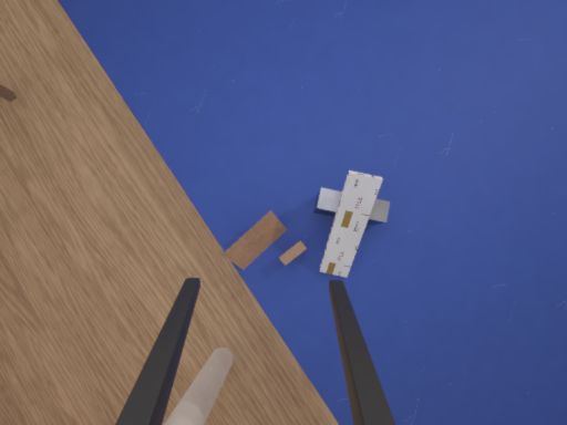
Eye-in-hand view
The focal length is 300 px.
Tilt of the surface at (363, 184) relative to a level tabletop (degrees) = 36
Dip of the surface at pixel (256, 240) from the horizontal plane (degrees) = 55
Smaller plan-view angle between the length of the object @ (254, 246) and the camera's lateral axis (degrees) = 42
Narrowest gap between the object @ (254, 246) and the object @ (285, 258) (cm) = 3
